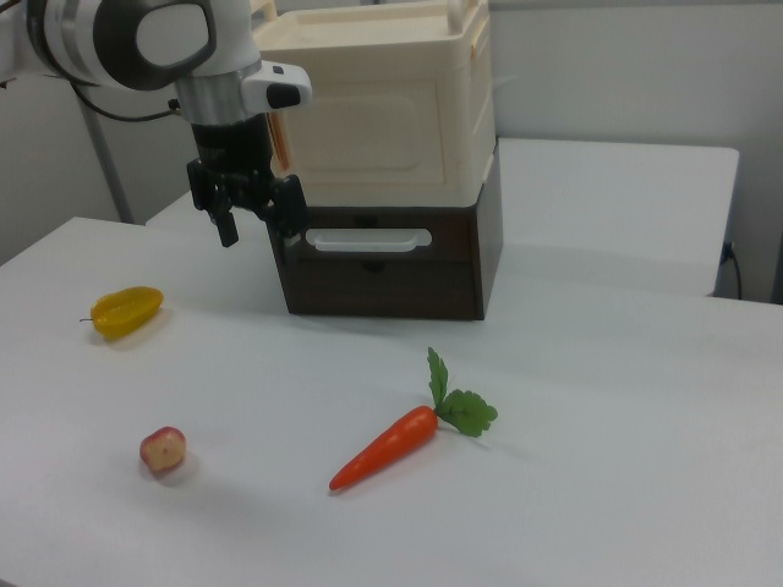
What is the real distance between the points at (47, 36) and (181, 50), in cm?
11.5
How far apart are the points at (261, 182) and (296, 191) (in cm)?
3.8
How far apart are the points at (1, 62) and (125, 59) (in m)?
0.12
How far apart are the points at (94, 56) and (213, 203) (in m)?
0.24
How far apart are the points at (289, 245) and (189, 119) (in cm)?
16.5
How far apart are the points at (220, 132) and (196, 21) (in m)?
0.12
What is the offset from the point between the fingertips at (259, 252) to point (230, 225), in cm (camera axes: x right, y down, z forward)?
-3.6, -3.2, 1.2
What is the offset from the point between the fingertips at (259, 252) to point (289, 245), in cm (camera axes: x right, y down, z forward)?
4.0, -0.5, -4.8
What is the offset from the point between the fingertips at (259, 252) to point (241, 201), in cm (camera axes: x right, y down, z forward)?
-1.1, -5.3, -4.9
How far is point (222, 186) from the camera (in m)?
0.79
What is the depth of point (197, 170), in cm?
81.4
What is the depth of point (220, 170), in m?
0.75
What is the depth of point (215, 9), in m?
0.66
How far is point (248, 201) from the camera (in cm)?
78.0
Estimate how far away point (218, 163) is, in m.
0.75
